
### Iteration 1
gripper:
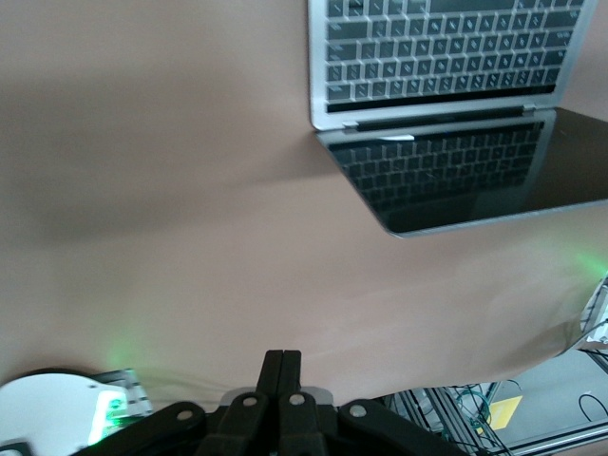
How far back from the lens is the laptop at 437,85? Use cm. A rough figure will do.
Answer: It's 39 centimeters away.

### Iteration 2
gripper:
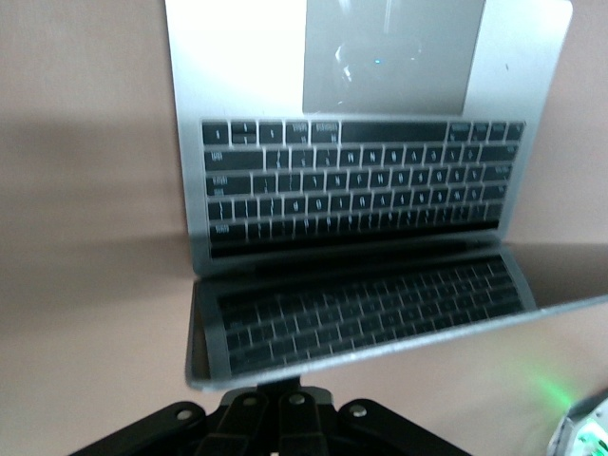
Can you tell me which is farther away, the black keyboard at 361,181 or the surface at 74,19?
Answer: The farther one is the black keyboard at 361,181.
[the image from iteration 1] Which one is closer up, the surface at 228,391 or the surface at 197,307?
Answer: The surface at 197,307.

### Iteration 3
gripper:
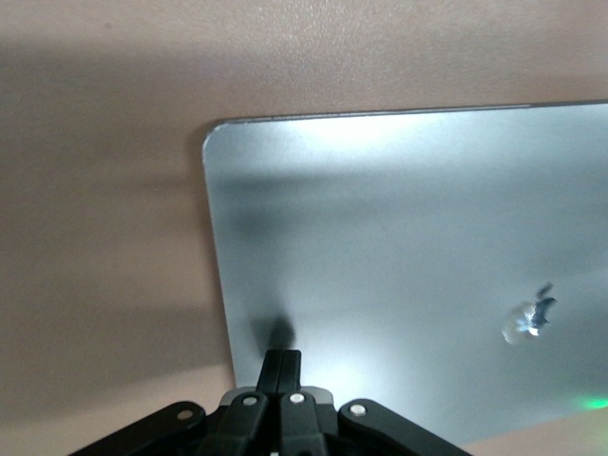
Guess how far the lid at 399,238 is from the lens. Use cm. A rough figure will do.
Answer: 16 centimeters from the camera.
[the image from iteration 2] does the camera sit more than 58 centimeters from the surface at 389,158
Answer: no

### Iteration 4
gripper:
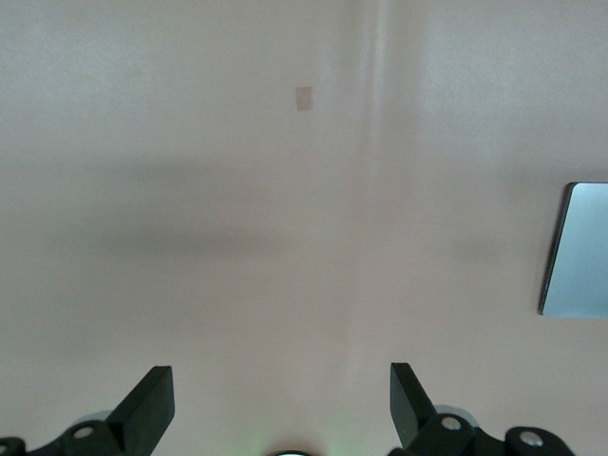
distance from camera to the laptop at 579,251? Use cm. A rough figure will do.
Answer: Its depth is about 53 centimeters.
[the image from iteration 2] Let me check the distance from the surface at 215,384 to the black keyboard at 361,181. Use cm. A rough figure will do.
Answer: Around 19 centimeters.
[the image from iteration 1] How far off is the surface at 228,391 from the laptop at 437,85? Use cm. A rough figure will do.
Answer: Around 55 centimeters, point to point.
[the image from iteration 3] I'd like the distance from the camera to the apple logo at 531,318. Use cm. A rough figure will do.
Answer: The camera is 21 centimeters from the apple logo at 531,318.
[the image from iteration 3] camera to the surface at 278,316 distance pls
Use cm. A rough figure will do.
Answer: Estimated at 16 centimeters.
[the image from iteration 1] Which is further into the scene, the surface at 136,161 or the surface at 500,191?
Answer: Farther: the surface at 136,161
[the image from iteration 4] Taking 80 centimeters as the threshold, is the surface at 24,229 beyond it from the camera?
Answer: no
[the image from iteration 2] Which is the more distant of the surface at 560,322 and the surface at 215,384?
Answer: The surface at 560,322 is deeper.
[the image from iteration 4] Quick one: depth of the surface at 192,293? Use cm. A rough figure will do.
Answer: Depth: 57 centimeters.
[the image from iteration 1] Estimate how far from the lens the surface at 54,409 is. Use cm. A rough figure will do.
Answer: I'd say 47 centimeters.
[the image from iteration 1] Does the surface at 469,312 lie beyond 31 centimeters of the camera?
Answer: yes
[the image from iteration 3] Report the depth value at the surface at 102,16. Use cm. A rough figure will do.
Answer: The depth is 11 centimeters.
